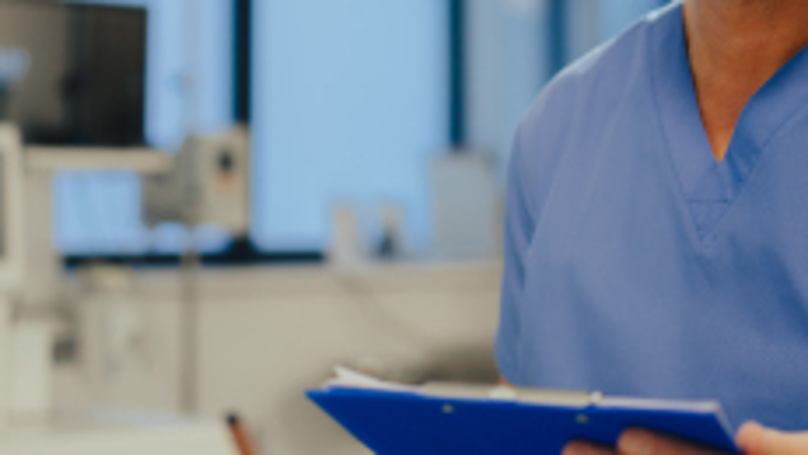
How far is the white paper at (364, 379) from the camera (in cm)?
95.5
